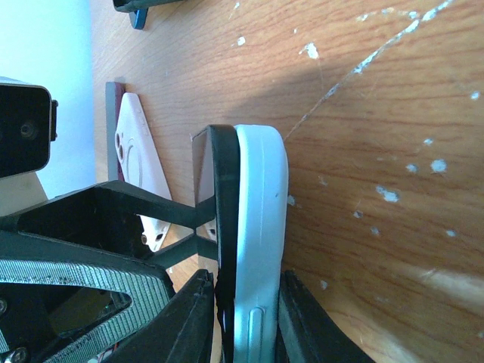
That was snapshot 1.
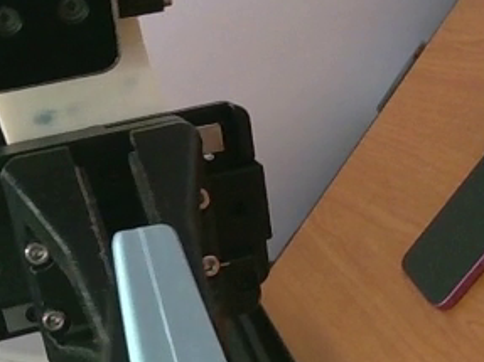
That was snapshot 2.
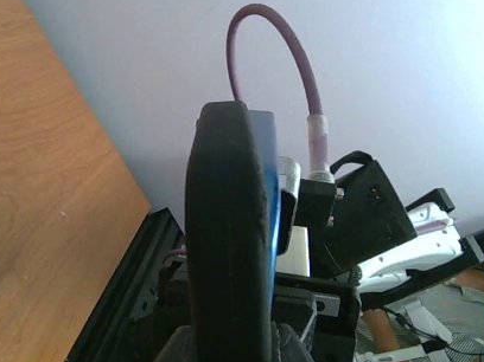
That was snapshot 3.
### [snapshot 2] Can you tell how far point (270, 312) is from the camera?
650 millimetres

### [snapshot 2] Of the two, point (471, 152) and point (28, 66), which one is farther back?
point (471, 152)

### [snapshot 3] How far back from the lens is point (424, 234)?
463 millimetres

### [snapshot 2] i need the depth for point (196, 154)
176 millimetres

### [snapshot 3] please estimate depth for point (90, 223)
542 millimetres

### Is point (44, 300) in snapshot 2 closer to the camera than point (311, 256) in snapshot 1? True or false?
false

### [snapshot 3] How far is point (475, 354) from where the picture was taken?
842 millimetres

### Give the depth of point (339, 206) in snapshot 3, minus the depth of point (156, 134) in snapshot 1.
46 millimetres

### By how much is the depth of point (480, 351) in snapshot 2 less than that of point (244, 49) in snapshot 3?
281 millimetres

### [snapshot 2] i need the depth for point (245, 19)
710 millimetres

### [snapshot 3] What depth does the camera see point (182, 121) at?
729 millimetres

